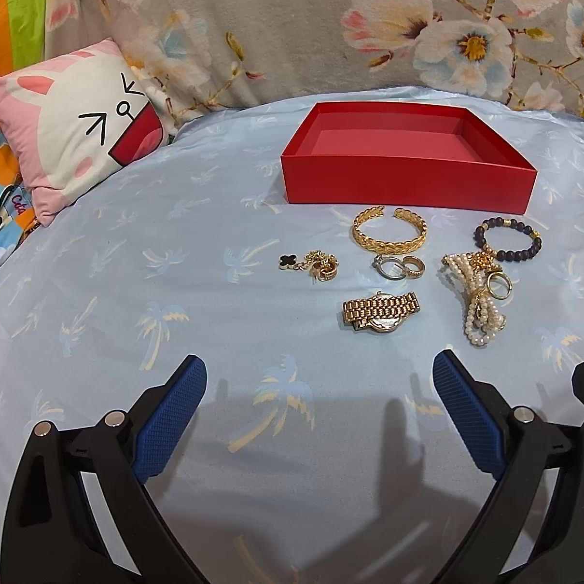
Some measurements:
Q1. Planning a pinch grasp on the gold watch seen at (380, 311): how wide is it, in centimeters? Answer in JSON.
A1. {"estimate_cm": 2.3}

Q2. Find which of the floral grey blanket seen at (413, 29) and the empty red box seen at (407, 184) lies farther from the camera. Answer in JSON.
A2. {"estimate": "floral grey blanket"}

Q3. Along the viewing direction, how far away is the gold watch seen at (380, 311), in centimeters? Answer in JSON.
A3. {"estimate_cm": 16.3}

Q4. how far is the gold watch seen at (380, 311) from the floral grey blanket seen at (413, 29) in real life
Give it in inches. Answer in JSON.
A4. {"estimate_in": 22.0}

